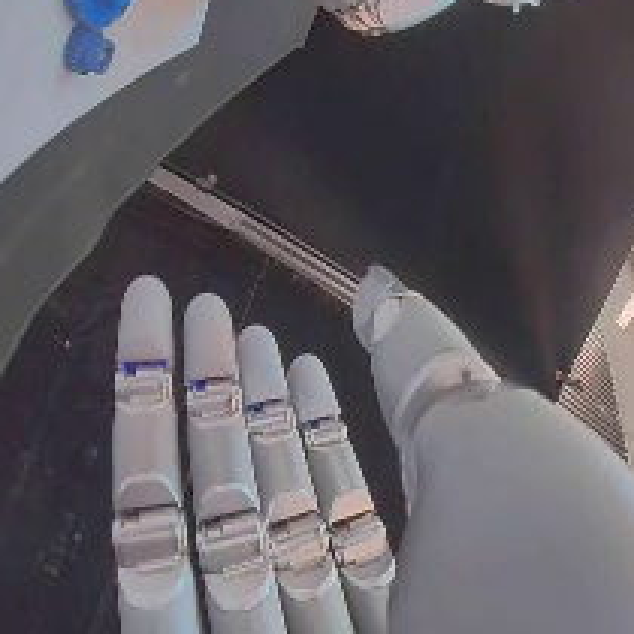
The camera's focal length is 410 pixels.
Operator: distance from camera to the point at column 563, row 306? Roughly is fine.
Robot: 1.04 m
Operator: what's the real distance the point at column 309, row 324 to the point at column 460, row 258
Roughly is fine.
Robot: 0.42 m
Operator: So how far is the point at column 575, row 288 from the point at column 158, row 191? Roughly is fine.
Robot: 1.11 m
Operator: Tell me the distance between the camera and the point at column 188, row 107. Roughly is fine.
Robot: 0.39 m
